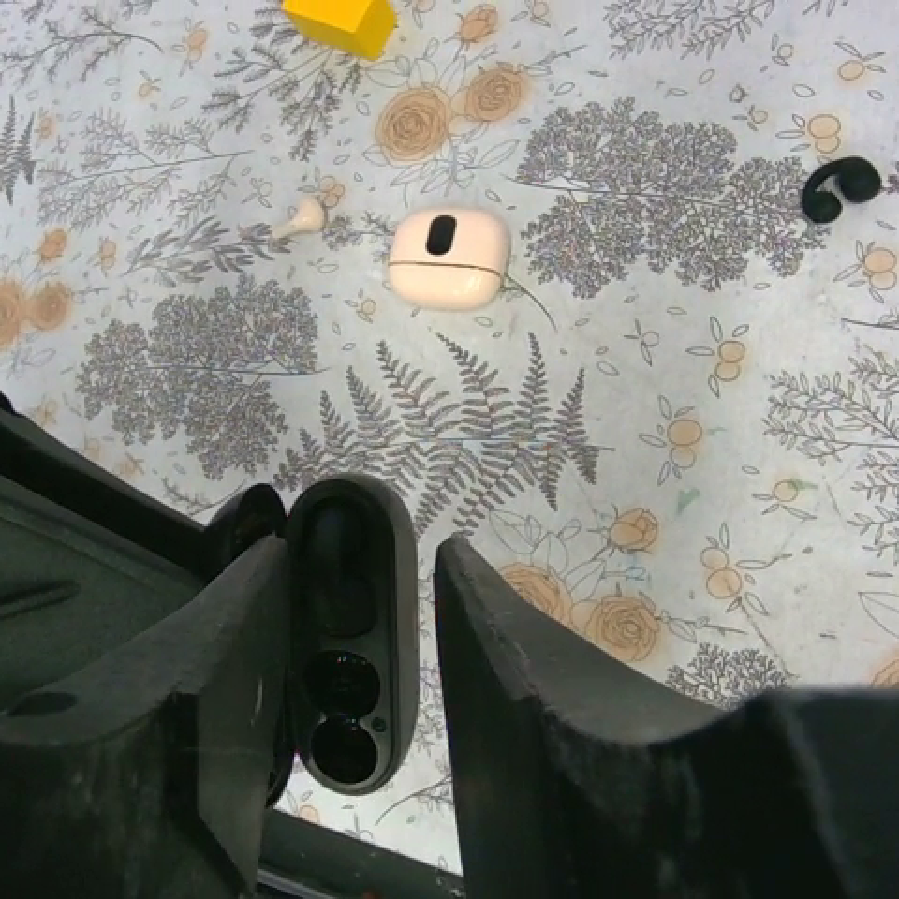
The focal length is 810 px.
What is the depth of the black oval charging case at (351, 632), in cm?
16.8
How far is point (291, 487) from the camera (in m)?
0.40
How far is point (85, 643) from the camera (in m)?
0.15
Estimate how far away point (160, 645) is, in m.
0.09
